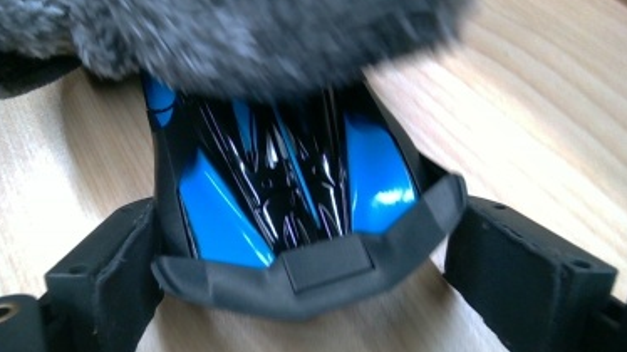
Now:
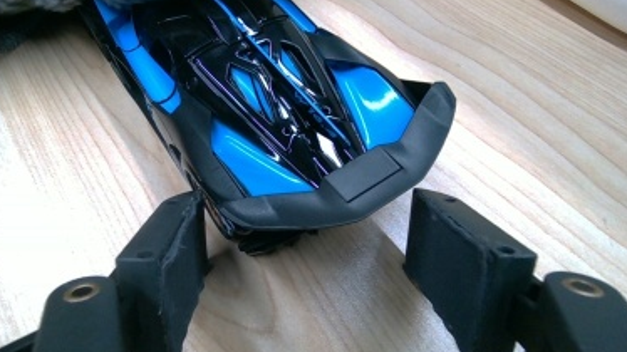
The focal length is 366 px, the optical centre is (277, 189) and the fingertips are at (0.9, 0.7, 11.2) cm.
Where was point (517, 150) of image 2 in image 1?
[567, 147]
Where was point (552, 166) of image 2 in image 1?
[601, 165]
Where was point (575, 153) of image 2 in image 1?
out of view
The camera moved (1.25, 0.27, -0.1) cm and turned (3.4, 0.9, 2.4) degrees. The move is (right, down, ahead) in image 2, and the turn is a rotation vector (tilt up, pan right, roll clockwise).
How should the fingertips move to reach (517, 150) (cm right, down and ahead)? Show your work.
Match in image 1: (567, 147)
Lens distortion: small
Corrected for the turn = (567, 147) rotated by (-3.4, -0.9, -2.4) degrees = (555, 158)
Shift in x = 555 - 517 = 38 px
Pixels from centre = 555 - 277 = 278 px
Depth = (focal length × move right - pixels from centre × move ahead) / shift = (366 × 1.25 - 278 × (-0.1)) / 38 = (457.5 - (-27.8)) / 38 = 485.3 / 38 = 12.8 cm
Right of the camera = (x - centre x) × depth / focal length = (517 - 277) × 12.8 / 366 = 8.4 cm
Down from the camera = (y - centre y) × depth / focal length = (150 - 189) × 12.8 / 366 = -1.4 cm
Offset = (right, down, depth) - fingertips = (8.4, -1.4, 12.8) - (0.9, 0.7, 11.2) = (7.5, -2.1, 1.6) cm
Between the fingers? no
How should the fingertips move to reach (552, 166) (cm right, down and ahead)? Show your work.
Match in image 1: (601, 165)
Lens distortion: small
Corrected for the turn = (601, 165) rotated by (-3.4, -0.9, -2.4) degrees = (589, 174)
Shift in x = 589 - 552 = 37 px
Pixels from centre = 589 - 277 = 312 px
Depth = (focal length × move right - pixels from centre × move ahead) / shift = (366 × 1.25 - 312 × (-0.1)) / 37 = (457.5 - (-31.2)) / 37 = 488.7 / 37 = 13.2 cm
Right of the camera = (x - centre x) × depth / focal length = (552 - 277) × 13.2 / 366 = 9.9 cm
Down from the camera = (y - centre y) × depth / focal length = (166 - 189) × 13.2 / 366 = -0.8 cm
Offset = (right, down, depth) - fingertips = (9.9, -0.8, 13.2) - (0.9, 0.7, 11.2) = (9.0, -1.5, 2.0) cm
Between the fingers? no
